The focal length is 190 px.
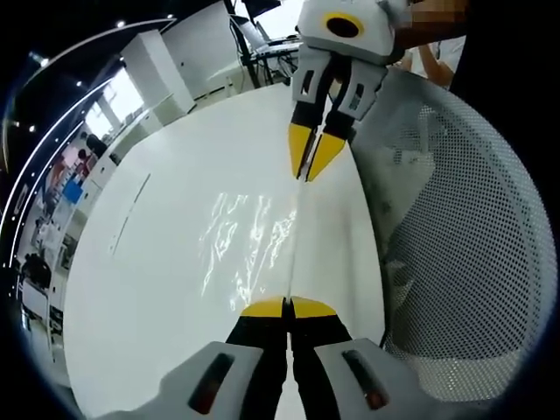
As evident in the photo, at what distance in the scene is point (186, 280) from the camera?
24.3cm

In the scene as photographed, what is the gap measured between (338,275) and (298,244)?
64 mm

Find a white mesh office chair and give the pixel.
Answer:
(455,236)

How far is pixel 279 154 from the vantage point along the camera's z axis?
1.147 ft

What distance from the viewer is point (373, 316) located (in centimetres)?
16.1

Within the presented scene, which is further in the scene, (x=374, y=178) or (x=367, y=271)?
(x=374, y=178)

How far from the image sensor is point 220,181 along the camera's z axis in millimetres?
350

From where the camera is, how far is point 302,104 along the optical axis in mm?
150

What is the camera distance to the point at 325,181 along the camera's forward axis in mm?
282

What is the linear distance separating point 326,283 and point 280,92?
0.64 meters

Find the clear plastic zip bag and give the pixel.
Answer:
(245, 241)

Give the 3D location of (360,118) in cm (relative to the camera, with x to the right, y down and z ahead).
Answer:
(6.7, -8.3, 14.2)

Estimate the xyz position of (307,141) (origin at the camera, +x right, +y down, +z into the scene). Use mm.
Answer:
(20, -64, 163)

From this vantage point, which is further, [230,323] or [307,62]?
[230,323]

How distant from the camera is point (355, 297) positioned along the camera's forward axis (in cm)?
17.9

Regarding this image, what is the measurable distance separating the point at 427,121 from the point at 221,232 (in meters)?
0.33

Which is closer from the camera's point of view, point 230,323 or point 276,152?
point 230,323

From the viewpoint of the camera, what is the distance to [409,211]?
0.629ft

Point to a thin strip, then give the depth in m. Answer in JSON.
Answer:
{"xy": [129, 214], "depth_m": 0.404}

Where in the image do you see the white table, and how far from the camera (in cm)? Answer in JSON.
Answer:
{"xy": [157, 289], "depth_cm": 24.4}

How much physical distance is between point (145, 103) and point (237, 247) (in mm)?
4759
